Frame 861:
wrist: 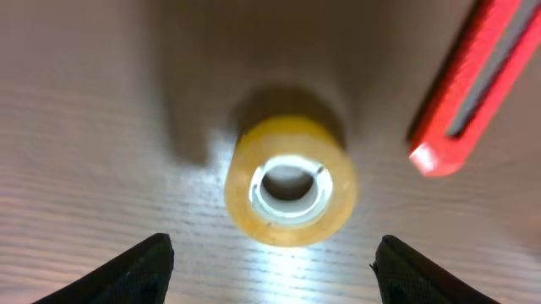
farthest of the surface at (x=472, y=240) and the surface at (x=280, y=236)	the surface at (x=472, y=240)
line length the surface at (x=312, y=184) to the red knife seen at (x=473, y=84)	3.1 inches
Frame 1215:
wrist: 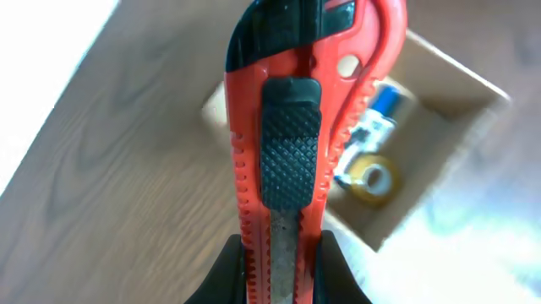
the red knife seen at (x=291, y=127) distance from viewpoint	2.5 inches
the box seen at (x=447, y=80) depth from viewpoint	10.9 inches
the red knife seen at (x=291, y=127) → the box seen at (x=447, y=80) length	11.2 inches
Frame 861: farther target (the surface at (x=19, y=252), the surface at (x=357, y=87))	the surface at (x=19, y=252)
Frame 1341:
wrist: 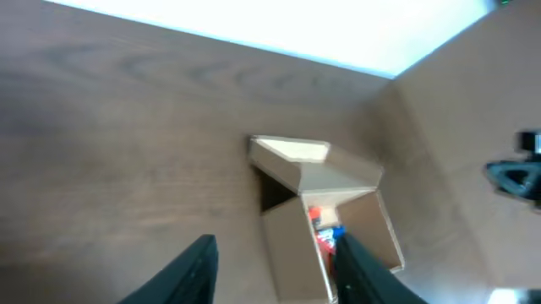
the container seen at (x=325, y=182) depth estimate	17.2 inches
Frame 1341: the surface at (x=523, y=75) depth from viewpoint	32.1 inches
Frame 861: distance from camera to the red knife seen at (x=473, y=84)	4.4 inches
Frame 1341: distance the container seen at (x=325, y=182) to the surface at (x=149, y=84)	12.4 inches
